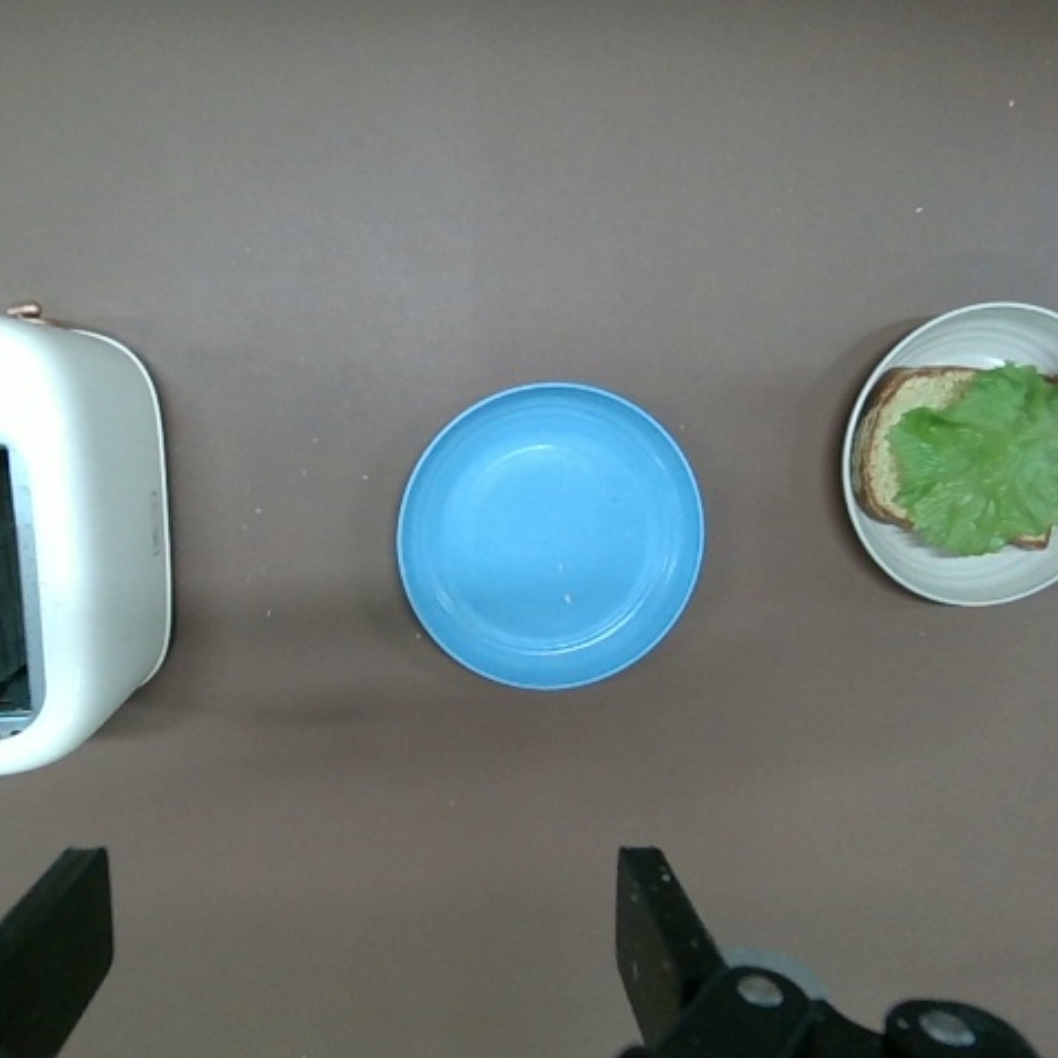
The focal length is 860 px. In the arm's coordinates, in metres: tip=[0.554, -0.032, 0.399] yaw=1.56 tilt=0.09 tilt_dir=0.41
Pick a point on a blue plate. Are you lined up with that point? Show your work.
Blue plate: pixel (554, 510)
Spot straight below the gripper: (382, 529)
Offset right in the image ≈ 0.113 m
Offset up in the image ≈ 0.011 m
Image right, in the arm's axes = (cos(yaw), sin(yaw)) = (cos(1.56), sin(1.56)) = (0.011, 1.000)
Image up, in the arm's axes = (-sin(yaw), cos(yaw)) = (-1.000, 0.011)
Move = offset right · image right + offset up · image up = 0.113 · (0.011, 1.000) + 0.011 · (-1.000, 0.011) = (-0.010, 0.113) m
Goal = tip + move = (0.554, -0.032) + (-0.010, 0.113) = (0.544, 0.081) m
Length of the move = √((-0.010)² + 0.113²) = 0.113 m
Lined up (within 0.02 m)? 0.113 ≥ 0.02, so no
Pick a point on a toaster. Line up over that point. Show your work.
Toaster: pixel (23, 419)
Spot straight below the gripper: (382, 529)
Offset right in the image ≈ -0.161 m
Offset up in the image ≈ 0.081 m
Image right, in the arm's axes = (cos(yaw), sin(yaw)) = (cos(1.56), sin(1.56)) = (0.011, 1.000)
Image up, in the arm's axes = (-sin(yaw), cos(yaw)) = (-1.000, 0.011)
Move = offset right · image right + offset up · image up = -0.161 · (0.011, 1.000) + 0.081 · (-1.000, 0.011) = (-0.083, -0.160) m
Goal = tip + move = (0.554, -0.032) + (-0.083, -0.160) = (0.471, -0.192) m
Length of the move = √((-0.083)² + (-0.160)²) = 0.180 m
Lined up before the move (within 0.02 m)? 0.180 ≥ 0.02, so no
